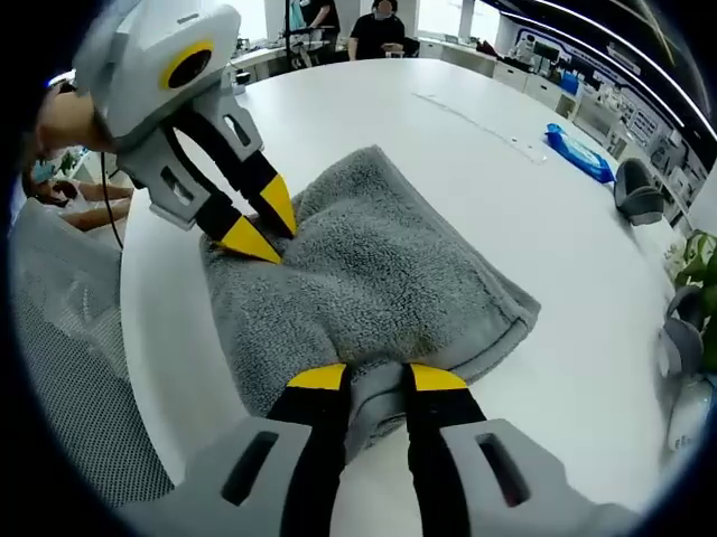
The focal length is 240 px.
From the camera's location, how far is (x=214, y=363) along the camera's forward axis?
0.125 metres

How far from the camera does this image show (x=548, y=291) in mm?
162

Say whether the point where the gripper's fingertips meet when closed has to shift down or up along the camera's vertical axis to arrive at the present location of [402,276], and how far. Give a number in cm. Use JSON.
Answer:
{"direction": "up", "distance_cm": 4.7}

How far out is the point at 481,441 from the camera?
4.9 centimetres

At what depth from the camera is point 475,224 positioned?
0.649 feet

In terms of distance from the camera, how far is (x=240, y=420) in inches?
4.21

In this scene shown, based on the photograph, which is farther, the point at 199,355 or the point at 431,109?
the point at 431,109

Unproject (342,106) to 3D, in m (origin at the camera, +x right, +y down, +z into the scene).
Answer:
(-0.050, -0.261, 0.338)

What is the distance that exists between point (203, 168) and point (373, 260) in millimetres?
292

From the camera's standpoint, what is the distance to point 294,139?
273 millimetres

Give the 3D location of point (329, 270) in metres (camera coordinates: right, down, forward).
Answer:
(-0.024, 0.005, 0.132)

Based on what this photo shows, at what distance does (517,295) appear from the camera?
0.116 meters

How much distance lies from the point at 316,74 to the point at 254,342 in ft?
2.336

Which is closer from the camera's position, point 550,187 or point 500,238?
point 500,238

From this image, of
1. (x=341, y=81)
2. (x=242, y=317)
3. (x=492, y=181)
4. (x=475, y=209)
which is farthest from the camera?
(x=341, y=81)

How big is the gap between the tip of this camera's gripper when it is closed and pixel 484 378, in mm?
66

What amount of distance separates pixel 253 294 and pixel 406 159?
0.695 feet

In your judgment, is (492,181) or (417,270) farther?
(492,181)

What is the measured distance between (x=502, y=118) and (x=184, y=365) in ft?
2.002

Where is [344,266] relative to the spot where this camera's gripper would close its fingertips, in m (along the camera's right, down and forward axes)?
(-0.026, -0.052, 0.002)

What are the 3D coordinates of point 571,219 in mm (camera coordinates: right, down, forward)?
(251, -52, 215)

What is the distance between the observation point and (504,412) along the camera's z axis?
11.4 cm

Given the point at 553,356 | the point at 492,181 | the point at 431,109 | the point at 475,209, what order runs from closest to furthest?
the point at 553,356 < the point at 475,209 < the point at 492,181 < the point at 431,109

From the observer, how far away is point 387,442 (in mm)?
107

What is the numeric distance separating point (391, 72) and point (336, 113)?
1.269ft

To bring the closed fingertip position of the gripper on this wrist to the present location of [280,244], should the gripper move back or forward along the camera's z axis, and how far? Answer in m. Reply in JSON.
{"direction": "forward", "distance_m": 0.029}

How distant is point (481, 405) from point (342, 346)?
0.098 metres
